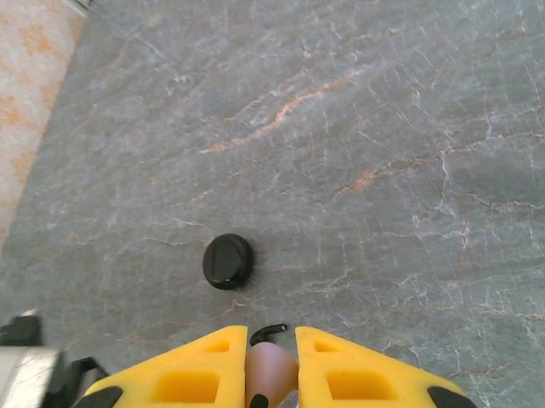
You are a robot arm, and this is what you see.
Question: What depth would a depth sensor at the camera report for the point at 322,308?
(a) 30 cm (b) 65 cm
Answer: a

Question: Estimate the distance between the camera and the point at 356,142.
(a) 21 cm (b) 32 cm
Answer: b

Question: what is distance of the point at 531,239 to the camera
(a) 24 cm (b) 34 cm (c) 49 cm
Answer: a

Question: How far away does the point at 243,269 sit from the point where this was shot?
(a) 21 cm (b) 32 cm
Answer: b

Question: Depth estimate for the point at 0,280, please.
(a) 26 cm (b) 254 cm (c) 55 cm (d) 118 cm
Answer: c

